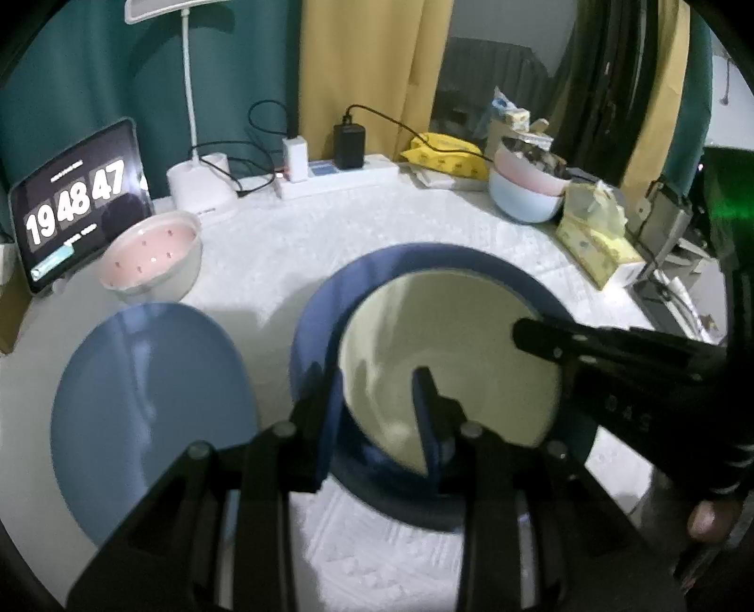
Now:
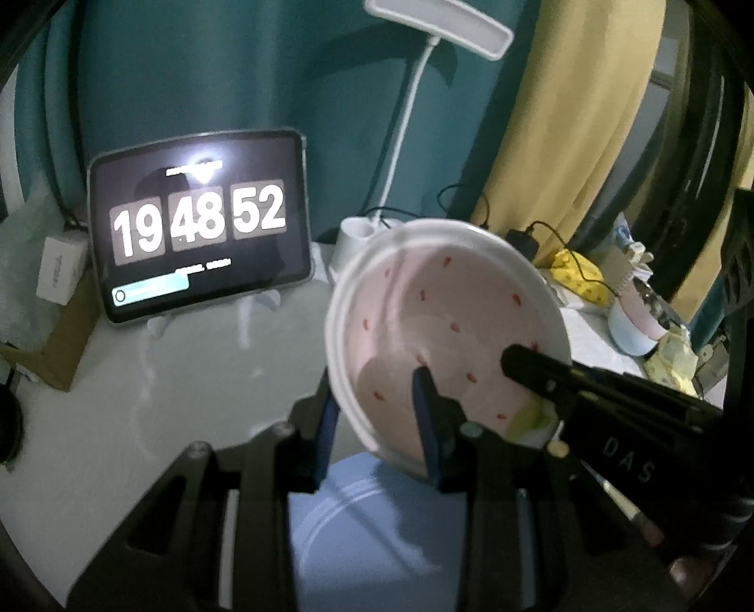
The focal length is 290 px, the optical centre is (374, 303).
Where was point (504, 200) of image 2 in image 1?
[316, 99]
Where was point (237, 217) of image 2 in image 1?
[95, 193]
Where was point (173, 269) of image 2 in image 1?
[63, 243]
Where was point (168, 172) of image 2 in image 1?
[51, 180]
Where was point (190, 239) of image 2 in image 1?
[70, 218]
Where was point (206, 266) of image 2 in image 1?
[82, 234]
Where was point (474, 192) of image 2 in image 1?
[297, 107]
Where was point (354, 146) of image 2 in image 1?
[167, 110]
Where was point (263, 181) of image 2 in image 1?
[108, 162]
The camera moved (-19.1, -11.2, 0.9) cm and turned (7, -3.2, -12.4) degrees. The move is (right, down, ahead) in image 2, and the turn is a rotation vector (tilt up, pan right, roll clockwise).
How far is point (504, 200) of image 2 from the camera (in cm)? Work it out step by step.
Same point in image 1: (316, 99)
Lens distortion: too large to triangulate
Estimated depth ≈ 36.9 cm
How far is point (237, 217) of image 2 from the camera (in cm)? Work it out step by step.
Same point in image 1: (95, 193)
Lens distortion: too large to triangulate
Estimated depth ≈ 26.5 cm
